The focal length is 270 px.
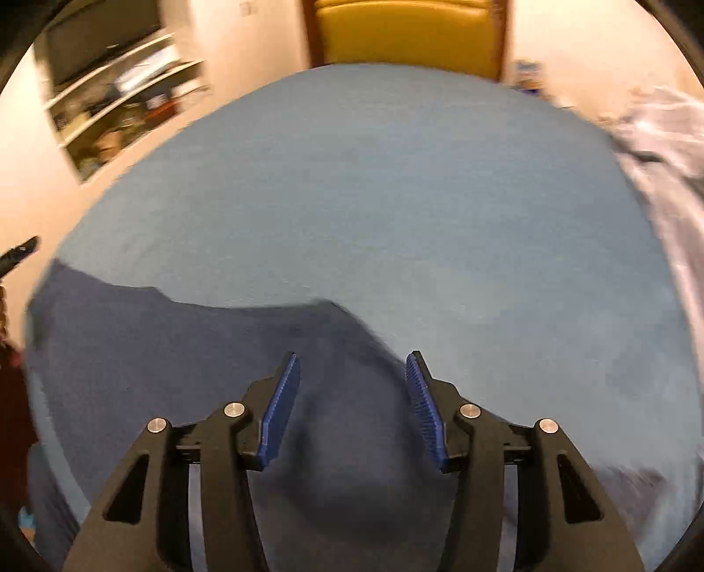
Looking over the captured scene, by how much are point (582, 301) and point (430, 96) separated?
706 mm

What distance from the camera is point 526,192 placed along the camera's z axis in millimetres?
344

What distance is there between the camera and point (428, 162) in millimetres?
384

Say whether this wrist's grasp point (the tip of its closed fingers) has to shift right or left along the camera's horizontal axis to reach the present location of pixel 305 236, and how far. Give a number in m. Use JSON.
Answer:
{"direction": "left", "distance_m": 0.056}

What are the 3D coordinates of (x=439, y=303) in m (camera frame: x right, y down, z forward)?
(0.072, 0.009, 0.227)

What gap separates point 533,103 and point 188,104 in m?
1.884

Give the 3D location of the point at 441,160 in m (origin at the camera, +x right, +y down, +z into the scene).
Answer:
(0.139, -0.212, 0.387)

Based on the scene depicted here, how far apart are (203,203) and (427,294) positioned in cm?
35.8

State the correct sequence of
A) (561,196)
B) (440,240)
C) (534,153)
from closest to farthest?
(440,240) < (561,196) < (534,153)

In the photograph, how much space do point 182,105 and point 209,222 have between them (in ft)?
5.266

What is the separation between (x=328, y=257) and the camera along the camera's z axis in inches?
10.61

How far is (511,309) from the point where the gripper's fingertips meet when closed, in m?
0.166

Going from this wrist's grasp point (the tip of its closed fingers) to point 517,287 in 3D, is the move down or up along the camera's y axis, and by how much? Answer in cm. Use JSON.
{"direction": "up", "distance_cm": 4.2}

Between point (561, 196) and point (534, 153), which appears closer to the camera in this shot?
point (561, 196)

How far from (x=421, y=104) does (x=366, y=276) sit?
592mm

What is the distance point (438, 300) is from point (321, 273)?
111mm

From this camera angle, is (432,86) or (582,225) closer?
(582,225)

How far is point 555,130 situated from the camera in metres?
0.552

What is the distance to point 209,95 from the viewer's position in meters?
1.243

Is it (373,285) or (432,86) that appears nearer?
(373,285)

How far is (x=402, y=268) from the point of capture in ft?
0.838

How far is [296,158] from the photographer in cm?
41.3

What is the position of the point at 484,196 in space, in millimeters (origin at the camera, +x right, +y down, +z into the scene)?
(176, -133, 329)

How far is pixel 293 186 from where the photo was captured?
35.9 centimetres

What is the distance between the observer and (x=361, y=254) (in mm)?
270

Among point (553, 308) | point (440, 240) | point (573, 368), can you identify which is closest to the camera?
point (573, 368)

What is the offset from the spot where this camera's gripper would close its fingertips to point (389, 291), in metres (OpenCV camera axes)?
(0.028, -0.038, 0.109)
